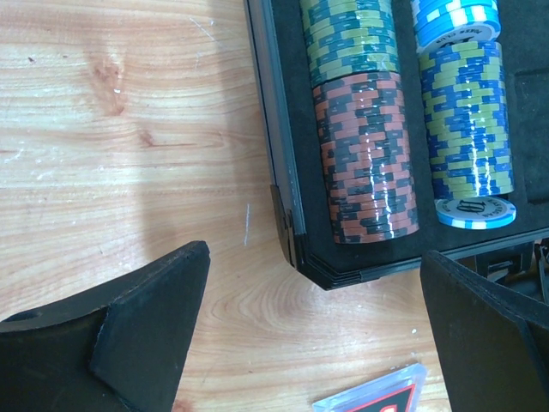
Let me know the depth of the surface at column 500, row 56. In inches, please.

5.9

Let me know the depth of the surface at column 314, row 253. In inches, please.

6.3

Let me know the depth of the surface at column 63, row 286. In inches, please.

7.5

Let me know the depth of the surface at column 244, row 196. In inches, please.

8.0

